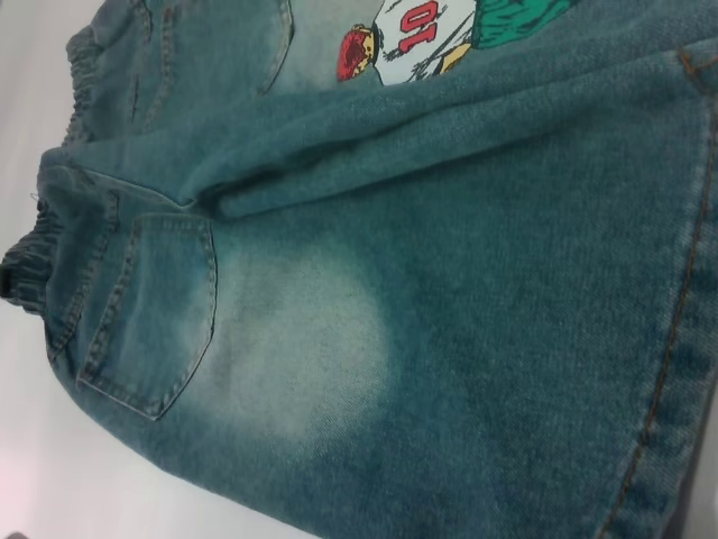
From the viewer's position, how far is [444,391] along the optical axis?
25.2 centimetres

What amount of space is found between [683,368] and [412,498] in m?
0.11

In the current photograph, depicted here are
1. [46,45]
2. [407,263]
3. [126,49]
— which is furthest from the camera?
[46,45]

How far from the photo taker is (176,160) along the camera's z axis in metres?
0.38

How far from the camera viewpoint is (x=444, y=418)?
24.9 centimetres

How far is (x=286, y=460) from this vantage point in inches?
12.07

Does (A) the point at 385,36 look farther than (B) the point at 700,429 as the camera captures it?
Yes

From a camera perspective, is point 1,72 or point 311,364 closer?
point 311,364

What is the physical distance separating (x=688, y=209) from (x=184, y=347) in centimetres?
27.7

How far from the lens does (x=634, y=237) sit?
0.702ft

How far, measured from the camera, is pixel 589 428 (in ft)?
0.69

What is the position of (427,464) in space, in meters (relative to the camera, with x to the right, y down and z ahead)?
(0.023, 0.071, 0.251)

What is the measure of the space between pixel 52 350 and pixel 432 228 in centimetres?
34.7

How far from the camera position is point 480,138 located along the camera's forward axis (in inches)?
9.82

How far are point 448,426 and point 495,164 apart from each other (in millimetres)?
98

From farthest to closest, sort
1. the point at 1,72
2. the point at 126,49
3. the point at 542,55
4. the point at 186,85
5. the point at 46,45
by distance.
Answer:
the point at 1,72 → the point at 46,45 → the point at 126,49 → the point at 186,85 → the point at 542,55

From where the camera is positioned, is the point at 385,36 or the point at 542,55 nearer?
the point at 542,55

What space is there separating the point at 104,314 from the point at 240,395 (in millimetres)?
175

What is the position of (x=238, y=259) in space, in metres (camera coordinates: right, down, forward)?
(-0.069, -0.007, 0.365)

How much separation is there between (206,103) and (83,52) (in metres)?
0.18

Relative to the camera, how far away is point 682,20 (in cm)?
21.5

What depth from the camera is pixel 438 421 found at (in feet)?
0.82

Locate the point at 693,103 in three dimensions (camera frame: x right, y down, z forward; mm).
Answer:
(99, -51, 208)
